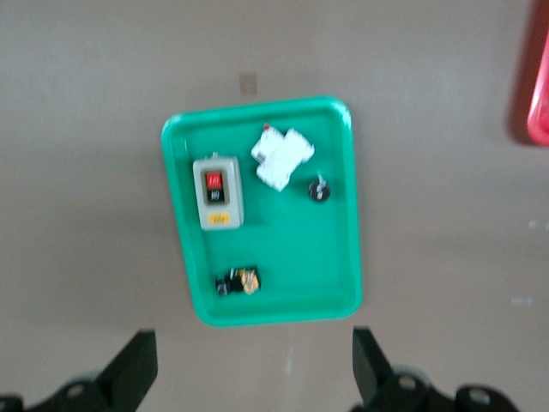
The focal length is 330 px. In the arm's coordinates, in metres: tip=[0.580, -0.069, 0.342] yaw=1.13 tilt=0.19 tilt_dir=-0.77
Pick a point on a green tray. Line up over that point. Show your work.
Green tray: at (302, 244)
Spot straight below the gripper: (284, 190)
Offset right in the image ≈ 0.025 m
Offset up in the image ≈ -0.084 m
Image right, in the arm's axes = (cos(yaw), sin(yaw)) = (cos(1.13), sin(1.13)) = (0.427, 0.904)
Image up, in the arm's axes = (-sin(yaw), cos(yaw)) = (-0.904, 0.427)
Move = offset right × image right + offset up × image up = 0.025 × (0.427, 0.904) + (-0.084) × (-0.904, 0.427) = (0.087, -0.013) m
Target = tip + move = (0.580, -0.069) + (0.087, -0.013) = (0.667, -0.082) m
Distance to move = √(0.087² + (-0.013)²) = 0.088 m
Already lined up (within 0.02 m)? 0.088 ≥ 0.02, so no
